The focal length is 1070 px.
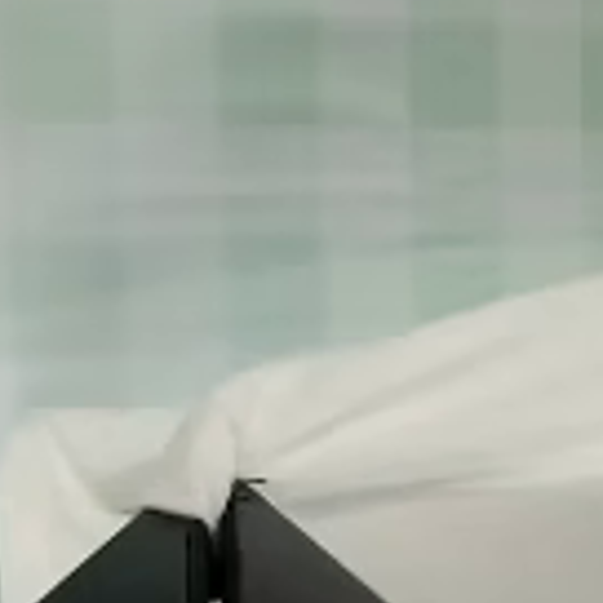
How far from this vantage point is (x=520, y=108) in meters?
0.438

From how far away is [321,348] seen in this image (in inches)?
15.96

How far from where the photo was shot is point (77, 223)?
368 millimetres

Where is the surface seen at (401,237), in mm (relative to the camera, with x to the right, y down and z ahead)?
(38, -25, 418)

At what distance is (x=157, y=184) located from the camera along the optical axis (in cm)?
37.9

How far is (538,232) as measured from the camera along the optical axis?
17.41 inches

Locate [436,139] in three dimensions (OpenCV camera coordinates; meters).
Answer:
(0.052, -0.063, 0.423)

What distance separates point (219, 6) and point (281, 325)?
0.118 metres

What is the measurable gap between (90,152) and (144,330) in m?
0.065

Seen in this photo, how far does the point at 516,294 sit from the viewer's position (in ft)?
1.438

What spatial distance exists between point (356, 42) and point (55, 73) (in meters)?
0.116

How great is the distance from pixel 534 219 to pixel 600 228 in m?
0.033

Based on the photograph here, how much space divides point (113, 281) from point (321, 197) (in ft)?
0.284

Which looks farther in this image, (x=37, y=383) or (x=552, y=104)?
(x=552, y=104)

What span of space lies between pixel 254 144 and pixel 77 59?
0.231 ft

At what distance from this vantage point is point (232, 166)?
1.282 feet

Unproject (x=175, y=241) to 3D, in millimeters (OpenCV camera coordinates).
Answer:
(-45, -22, 382)

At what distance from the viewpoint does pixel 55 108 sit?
364 mm

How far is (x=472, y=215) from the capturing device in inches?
16.93
